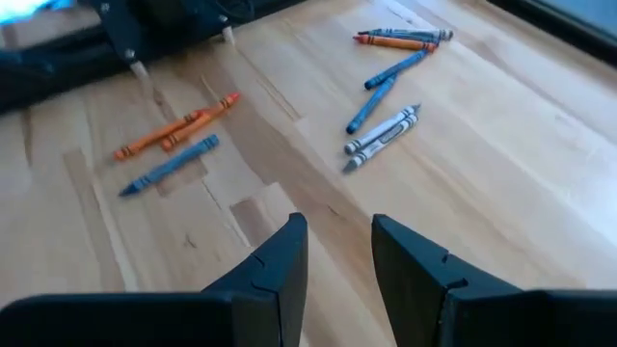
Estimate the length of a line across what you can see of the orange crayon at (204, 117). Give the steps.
Physical size: about 8.9 cm
Edges: (162, 147), (238, 94)
Apparent size = sqrt((238 - 162)^2 + (147 - 94)^2) = 93 px
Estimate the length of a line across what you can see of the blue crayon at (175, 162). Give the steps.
Physical size: about 9.2 cm
Edges: (120, 196), (217, 137)
Apparent size = sqrt((217 - 120)^2 + (196 - 137)^2) = 114 px
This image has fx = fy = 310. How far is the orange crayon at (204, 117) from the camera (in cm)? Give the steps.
Depth = focal length * physical size / apparent size = 310 * 8.9 / 93 = 29.7 cm
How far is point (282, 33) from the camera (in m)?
0.376
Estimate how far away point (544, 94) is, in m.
0.308
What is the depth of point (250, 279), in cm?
6.2
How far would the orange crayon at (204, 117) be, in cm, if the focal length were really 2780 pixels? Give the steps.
Depth = focal length * physical size / apparent size = 2780 * 8.9 / 93 = 266.0 cm
